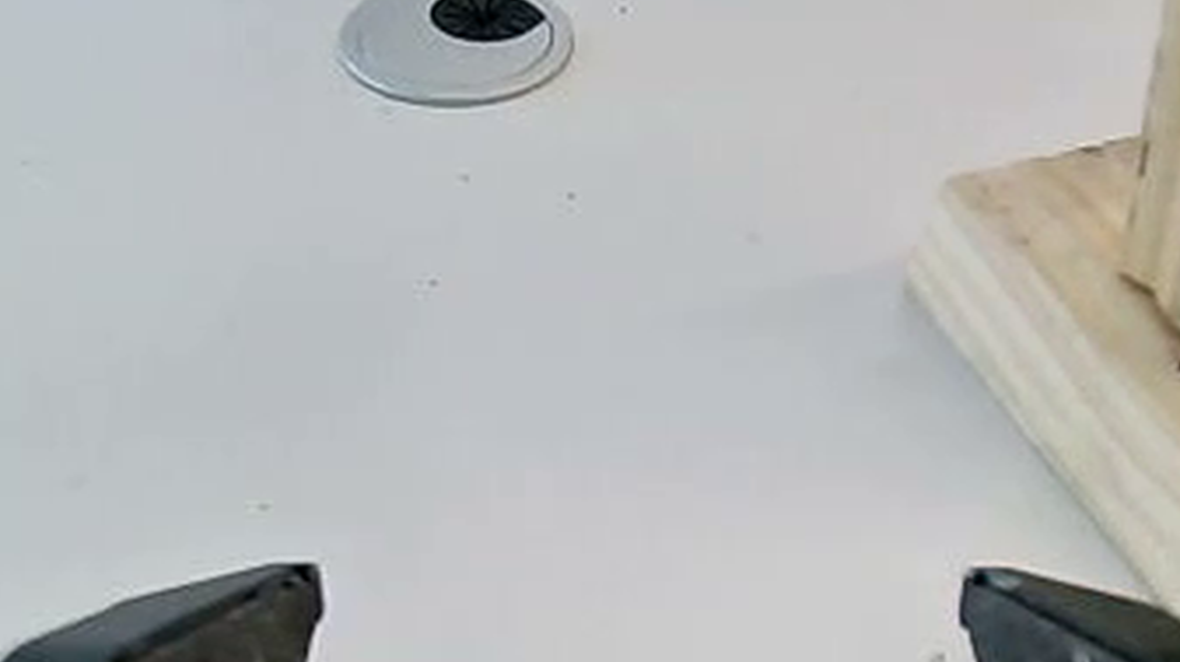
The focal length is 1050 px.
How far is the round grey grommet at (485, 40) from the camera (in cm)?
26.8
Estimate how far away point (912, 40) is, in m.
0.282
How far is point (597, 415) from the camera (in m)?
0.195
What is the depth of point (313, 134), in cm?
24.7
